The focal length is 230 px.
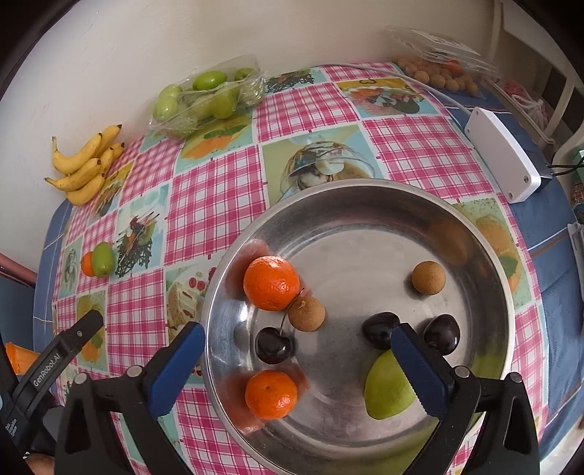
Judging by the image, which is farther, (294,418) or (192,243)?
(192,243)

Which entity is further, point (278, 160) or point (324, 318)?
point (278, 160)

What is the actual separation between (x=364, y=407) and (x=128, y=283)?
285 mm

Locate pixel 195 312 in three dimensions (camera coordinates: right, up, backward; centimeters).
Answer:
(-9.4, -5.1, -19.1)

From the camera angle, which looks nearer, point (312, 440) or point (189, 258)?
point (312, 440)

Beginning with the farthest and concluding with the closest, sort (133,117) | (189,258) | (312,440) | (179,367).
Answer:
(133,117)
(189,258)
(312,440)
(179,367)

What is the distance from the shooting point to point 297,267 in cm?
18.2

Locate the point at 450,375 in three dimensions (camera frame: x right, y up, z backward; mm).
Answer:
(57, -44, -60)

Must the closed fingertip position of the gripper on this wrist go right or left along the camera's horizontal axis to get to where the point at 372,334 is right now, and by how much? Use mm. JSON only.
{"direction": "right", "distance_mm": 50}

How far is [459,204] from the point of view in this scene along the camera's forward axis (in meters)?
0.171

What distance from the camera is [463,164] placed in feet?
0.600

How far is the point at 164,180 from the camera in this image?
0.260 meters

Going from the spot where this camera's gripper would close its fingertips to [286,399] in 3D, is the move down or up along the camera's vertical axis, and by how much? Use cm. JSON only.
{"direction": "down", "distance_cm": 5.9}

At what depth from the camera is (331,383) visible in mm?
150

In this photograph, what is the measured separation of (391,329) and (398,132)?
213mm

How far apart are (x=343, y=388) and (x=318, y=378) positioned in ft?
0.069

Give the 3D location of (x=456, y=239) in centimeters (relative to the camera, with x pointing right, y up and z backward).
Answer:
(12.6, 1.4, -14.3)

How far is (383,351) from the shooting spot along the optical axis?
0.150 metres

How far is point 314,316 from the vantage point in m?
0.149

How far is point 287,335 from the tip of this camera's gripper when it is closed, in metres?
0.046

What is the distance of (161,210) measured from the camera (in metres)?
0.244

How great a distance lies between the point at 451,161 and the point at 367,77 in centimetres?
20.8

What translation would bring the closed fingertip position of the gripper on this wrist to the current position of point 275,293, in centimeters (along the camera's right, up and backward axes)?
(-1.5, 1.2, -2.0)

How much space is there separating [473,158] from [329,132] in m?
0.178

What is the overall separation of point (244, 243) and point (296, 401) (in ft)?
0.397

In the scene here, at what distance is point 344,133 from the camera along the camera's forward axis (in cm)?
22.1

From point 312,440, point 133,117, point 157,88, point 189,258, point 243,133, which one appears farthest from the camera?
point 133,117
